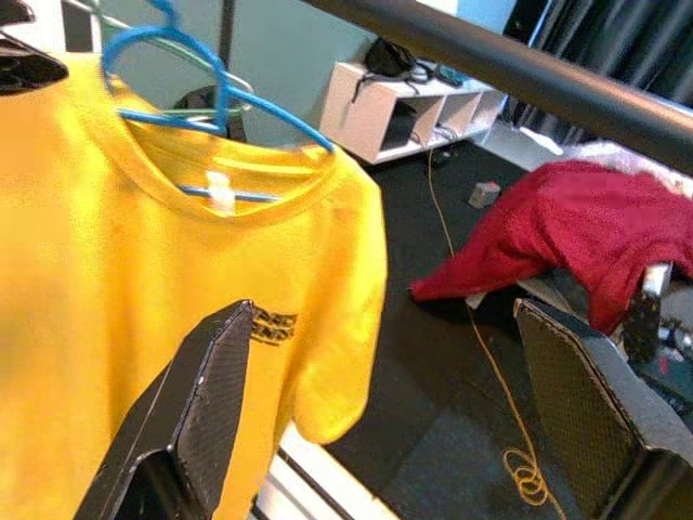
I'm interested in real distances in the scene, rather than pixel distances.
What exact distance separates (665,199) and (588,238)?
1.320ft

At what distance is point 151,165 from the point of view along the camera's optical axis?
0.928ft

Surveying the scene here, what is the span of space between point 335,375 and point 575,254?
3.073ft

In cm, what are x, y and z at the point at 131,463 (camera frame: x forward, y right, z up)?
(6.4, -3.1, -3.0)

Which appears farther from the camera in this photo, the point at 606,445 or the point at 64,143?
the point at 64,143

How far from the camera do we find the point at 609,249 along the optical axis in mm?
1140

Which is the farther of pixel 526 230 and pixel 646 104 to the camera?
pixel 526 230

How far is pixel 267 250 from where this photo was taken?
0.35m

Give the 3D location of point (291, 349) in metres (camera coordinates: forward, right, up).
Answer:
(0.427, -0.053, -0.091)

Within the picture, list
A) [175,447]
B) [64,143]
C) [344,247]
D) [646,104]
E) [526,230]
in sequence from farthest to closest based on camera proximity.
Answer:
[526,230]
[344,247]
[64,143]
[646,104]
[175,447]

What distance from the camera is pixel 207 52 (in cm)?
25.3

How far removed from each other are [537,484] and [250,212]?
42.78 inches

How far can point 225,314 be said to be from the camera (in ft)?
0.32

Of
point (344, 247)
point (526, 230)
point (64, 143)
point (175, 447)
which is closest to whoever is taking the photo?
point (175, 447)

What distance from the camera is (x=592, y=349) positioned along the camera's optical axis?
84 millimetres

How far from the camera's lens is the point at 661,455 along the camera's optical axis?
0.06 metres

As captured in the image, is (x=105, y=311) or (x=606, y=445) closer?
(x=606, y=445)

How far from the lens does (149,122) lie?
278mm

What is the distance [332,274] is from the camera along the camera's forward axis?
38.6 cm

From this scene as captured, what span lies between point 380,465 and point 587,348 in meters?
1.03

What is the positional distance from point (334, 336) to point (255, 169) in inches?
6.94

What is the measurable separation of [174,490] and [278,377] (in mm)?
375

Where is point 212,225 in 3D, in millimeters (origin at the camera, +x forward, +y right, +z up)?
(322, -97, 21)
